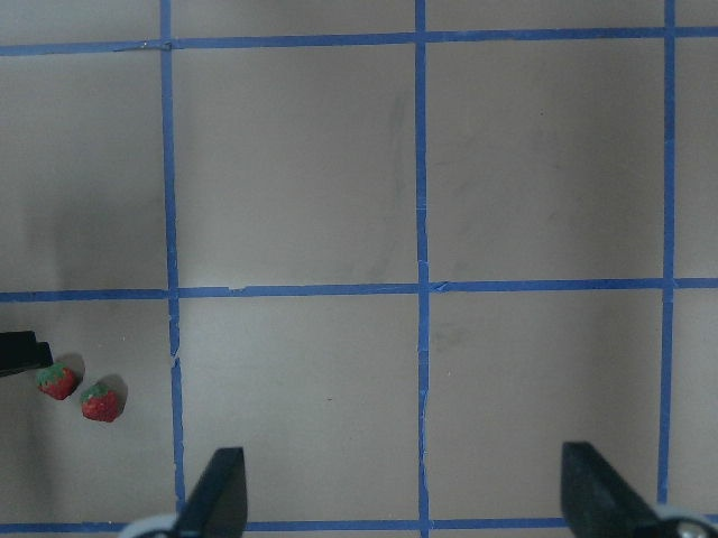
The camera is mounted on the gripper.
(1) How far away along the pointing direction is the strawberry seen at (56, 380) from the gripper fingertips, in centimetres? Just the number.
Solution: 31.4
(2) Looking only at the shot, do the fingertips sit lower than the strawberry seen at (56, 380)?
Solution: yes
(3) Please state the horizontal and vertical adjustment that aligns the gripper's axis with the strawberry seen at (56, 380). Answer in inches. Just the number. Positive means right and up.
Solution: [-11.8, -3.1]
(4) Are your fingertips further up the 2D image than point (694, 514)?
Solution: yes
